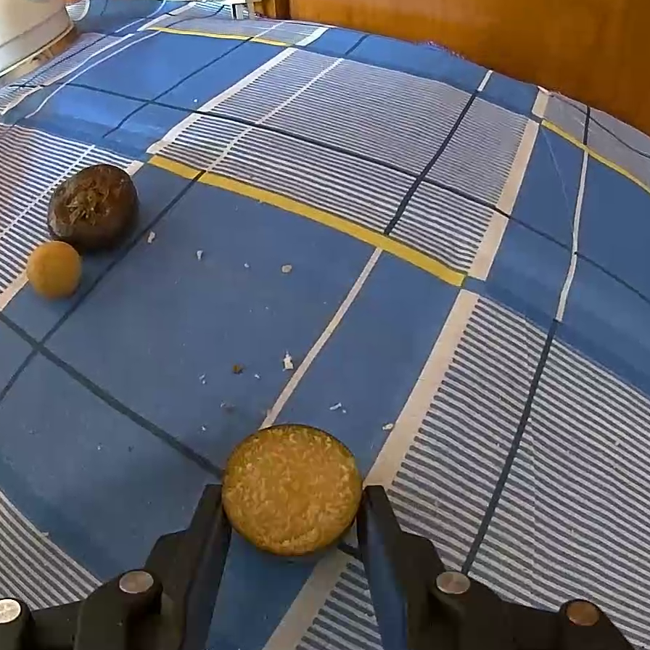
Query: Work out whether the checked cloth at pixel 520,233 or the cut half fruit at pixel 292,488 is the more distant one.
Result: The checked cloth sits farther back.
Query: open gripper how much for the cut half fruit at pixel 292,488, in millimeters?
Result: Probably around 35 millimeters.
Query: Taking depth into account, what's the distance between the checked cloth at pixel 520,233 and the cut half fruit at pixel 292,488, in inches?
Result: 5.9 inches
